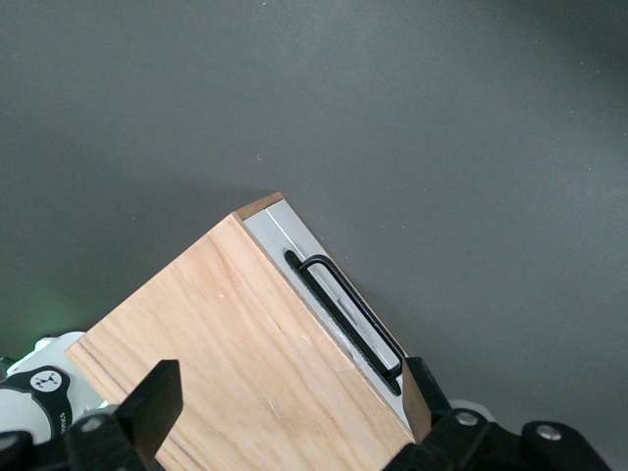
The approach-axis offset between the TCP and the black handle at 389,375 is 10 inches.
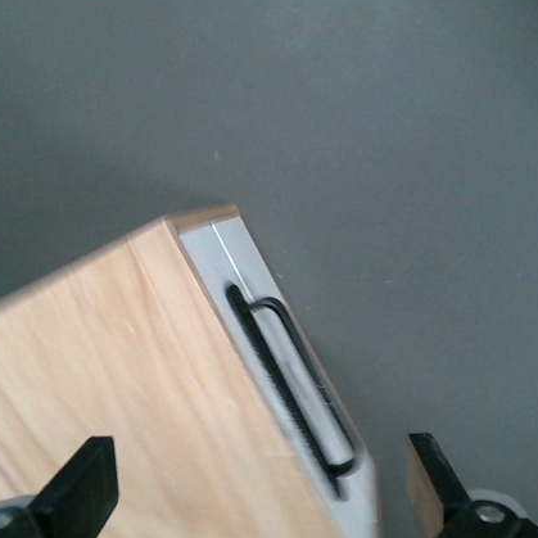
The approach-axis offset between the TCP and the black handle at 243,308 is 9 inches.
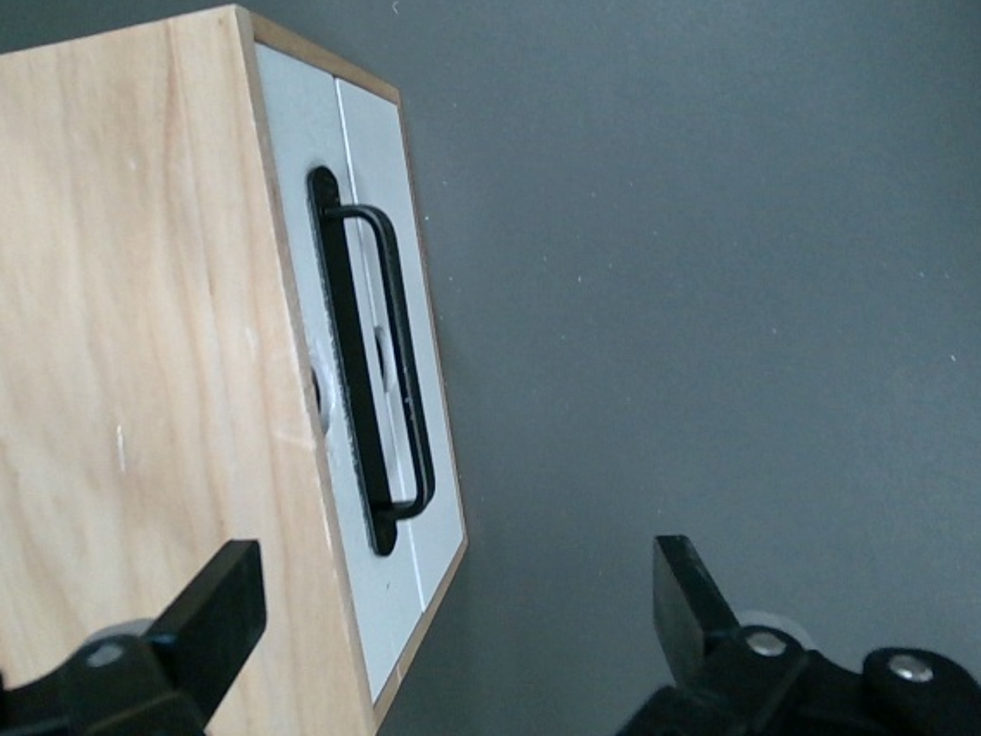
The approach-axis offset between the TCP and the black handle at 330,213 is 7 inches.
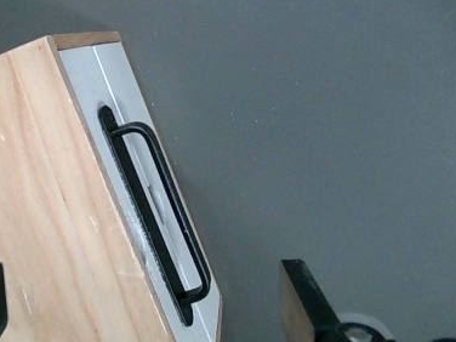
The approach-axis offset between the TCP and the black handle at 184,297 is 9 inches.
